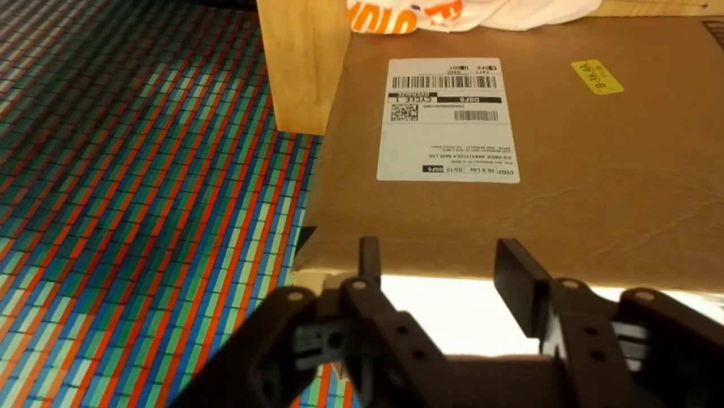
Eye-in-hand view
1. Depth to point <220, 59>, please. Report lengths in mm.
The range from the camera to point <220, 59> is 1123 mm.
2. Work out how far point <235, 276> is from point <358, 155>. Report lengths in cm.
From point <235, 276> to point <358, 155> it is 53.6 cm.
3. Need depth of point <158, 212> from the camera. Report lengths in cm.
The range from the camera to point <158, 212> is 84.2 cm.
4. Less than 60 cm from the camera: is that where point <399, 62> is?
yes
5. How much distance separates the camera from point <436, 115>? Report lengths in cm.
The z-distance from the camera to point <436, 115> is 34.2 cm.
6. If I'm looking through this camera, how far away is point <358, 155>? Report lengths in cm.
Point <358, 155> has a depth from the camera of 32.1 cm.
